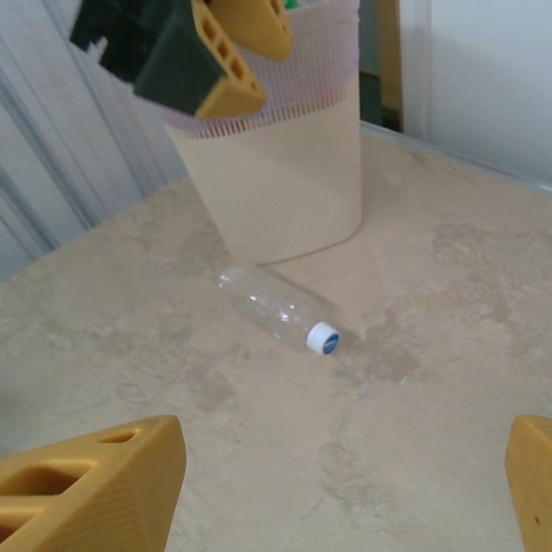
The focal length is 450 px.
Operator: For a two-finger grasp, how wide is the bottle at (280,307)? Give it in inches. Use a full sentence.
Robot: The bottle at (280,307) has a width of 2.4 inches.
